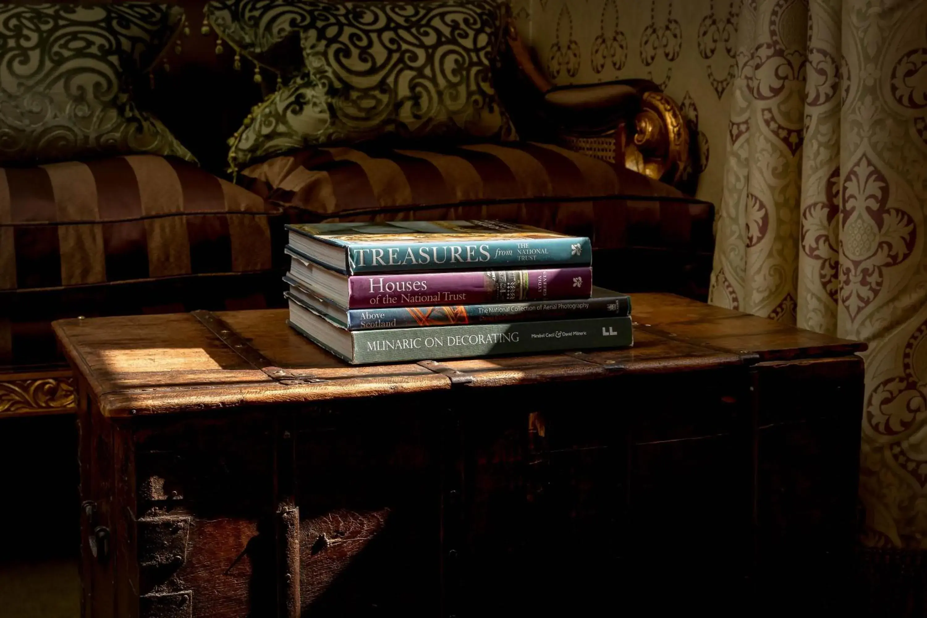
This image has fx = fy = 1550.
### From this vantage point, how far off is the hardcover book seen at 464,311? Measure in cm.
156.1 centimetres

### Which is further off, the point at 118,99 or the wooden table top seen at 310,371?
the point at 118,99

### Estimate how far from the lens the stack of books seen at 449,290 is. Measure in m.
1.550 metres

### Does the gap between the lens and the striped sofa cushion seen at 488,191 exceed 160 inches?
no

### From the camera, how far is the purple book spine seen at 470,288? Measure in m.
1.558 metres

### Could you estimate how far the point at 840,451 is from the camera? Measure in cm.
167.1 centimetres

